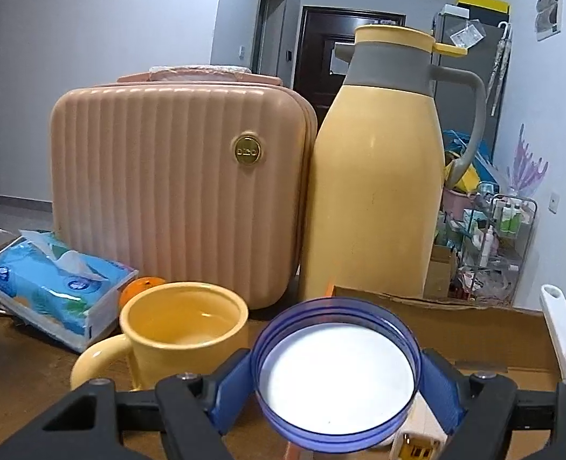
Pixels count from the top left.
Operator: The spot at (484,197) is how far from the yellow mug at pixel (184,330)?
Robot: 6.7ft.
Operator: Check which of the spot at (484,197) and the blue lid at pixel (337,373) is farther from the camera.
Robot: The spot at (484,197).
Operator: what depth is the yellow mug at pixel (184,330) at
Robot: 1.1ft.
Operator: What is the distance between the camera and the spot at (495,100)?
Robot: 8.2ft.
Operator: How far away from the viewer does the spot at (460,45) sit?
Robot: 8.1ft.
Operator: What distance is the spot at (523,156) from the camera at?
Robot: 6.5ft.
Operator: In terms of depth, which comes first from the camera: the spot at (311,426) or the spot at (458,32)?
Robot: The spot at (311,426).
